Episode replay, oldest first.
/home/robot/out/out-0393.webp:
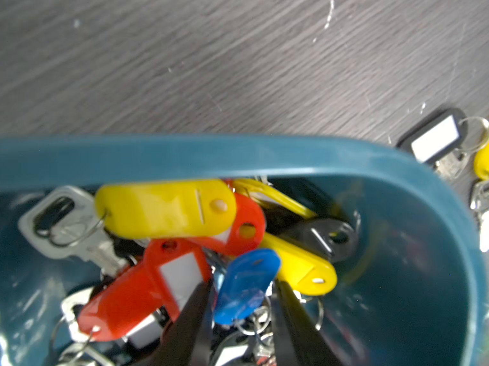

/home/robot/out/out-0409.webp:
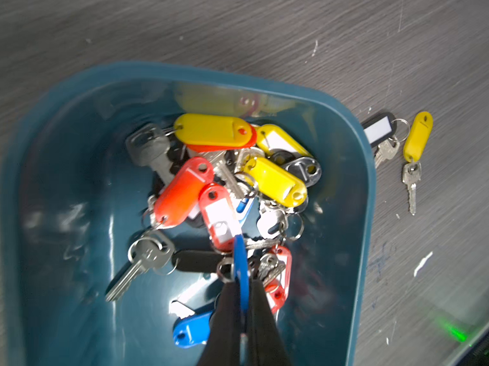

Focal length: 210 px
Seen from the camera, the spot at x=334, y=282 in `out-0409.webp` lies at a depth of 0.146 m.
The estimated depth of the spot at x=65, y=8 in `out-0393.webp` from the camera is 0.068 m.
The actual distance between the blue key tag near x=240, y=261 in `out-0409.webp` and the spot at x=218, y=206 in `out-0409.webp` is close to 0.054 m.
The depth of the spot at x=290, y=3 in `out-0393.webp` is 0.087 m.
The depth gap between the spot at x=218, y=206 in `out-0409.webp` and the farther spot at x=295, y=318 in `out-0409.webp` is 0.043 m.
